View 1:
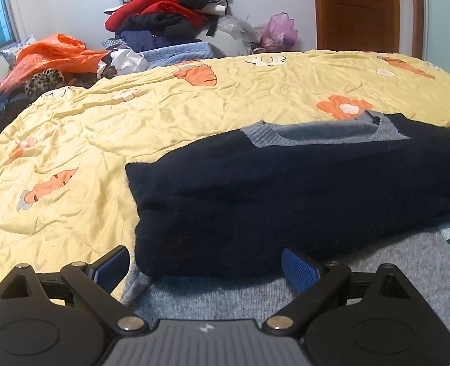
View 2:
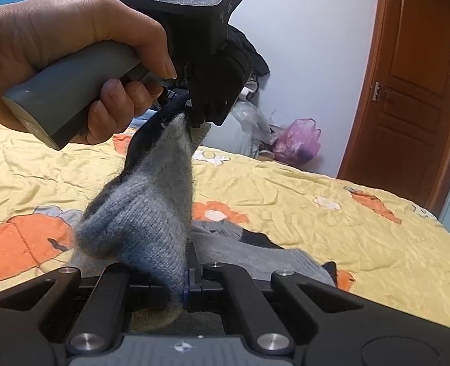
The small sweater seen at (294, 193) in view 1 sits 7.6 inches from the camera.
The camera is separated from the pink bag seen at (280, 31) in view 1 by 69.0 inches.
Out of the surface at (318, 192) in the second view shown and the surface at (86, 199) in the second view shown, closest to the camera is the surface at (86, 199) in the second view shown.
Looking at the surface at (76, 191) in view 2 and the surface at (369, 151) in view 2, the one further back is the surface at (369, 151) in view 2.
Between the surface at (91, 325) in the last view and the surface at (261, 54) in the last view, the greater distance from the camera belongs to the surface at (261, 54) in the last view.
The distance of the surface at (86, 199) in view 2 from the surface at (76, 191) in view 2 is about 1.2 inches.
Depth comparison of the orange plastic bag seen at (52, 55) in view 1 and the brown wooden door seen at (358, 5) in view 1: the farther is the brown wooden door.
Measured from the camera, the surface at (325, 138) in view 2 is 95.9 inches away.
